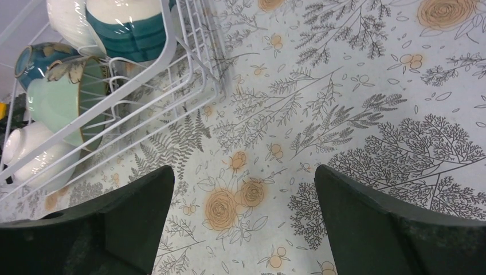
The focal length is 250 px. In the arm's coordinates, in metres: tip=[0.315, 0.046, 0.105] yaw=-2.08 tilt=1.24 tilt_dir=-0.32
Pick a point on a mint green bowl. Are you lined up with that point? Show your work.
Mint green bowl: at (58, 102)
Where the gripper would land if it went straight down: (297, 188)
Error right in the image ≈ -0.217 m
Error up in the image ≈ 0.092 m
Image right, in the arm's axes = (cos(yaw), sin(yaw)) = (cos(-2.08), sin(-2.08)) = (-0.487, -0.873)
Image up, in the arm's axes = (-sin(yaw), cos(yaw)) = (0.873, -0.487)
Move = error right × image right + error up × image up = -0.217 × (-0.487, -0.873) + 0.092 × (0.873, -0.487) = (0.186, 0.145) m
Target = tip + move = (0.315, 0.046) + (0.186, 0.145) = (0.501, 0.191) m
Length of the move = √(0.186² + 0.145²) = 0.236 m
Lined up (within 0.02 m)? 0.236 ≥ 0.02, so no
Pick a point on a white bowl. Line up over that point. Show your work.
White bowl: at (29, 137)
Where the gripper would land if it went straight down: (297, 188)
Error right in the image ≈ -0.361 m
Error up in the image ≈ 0.086 m
Image right, in the arm's axes = (cos(yaw), sin(yaw)) = (cos(-2.08), sin(-2.08)) = (-0.487, -0.873)
Image up, in the arm's axes = (-sin(yaw), cos(yaw)) = (0.873, -0.487)
Move = error right × image right + error up × image up = -0.361 × (-0.487, -0.873) + 0.086 × (0.873, -0.487) = (0.251, 0.273) m
Target = tip + move = (0.315, 0.046) + (0.251, 0.273) = (0.566, 0.319) m
Length of the move = √(0.251² + 0.273²) = 0.371 m
Already lined up (within 0.02 m)? 0.371 ≥ 0.02, so no
